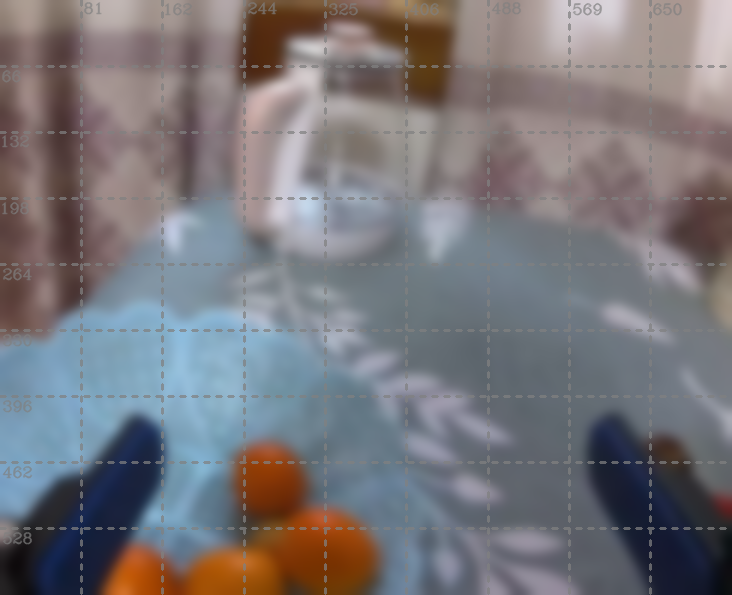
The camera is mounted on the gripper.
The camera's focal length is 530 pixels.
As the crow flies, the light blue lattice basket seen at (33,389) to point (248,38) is 552 mm.
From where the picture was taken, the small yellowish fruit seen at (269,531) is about 221 mm away.
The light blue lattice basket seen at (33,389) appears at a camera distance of 231 mm.
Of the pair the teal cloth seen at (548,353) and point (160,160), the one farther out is point (160,160).
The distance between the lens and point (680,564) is 68 mm.
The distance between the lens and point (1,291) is 713 mm.
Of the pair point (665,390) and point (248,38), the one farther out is point (248,38).
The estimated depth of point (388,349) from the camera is 383 mm.
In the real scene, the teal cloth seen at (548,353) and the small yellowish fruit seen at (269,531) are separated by 270 mm, point to point.
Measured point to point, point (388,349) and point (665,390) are 229 mm apart.
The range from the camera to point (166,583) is 176 mm.
